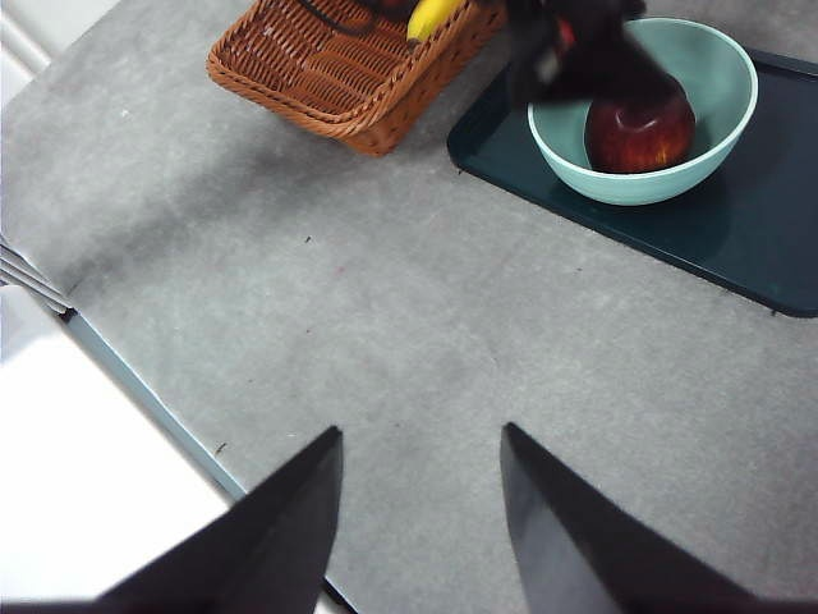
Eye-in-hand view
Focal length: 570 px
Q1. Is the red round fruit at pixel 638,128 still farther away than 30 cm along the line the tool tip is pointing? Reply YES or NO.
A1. NO

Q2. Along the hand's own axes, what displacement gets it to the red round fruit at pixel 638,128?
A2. 11.8 cm right, 4.8 cm up, 22.2 cm forward

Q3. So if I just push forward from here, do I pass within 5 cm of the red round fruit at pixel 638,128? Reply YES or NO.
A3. NO

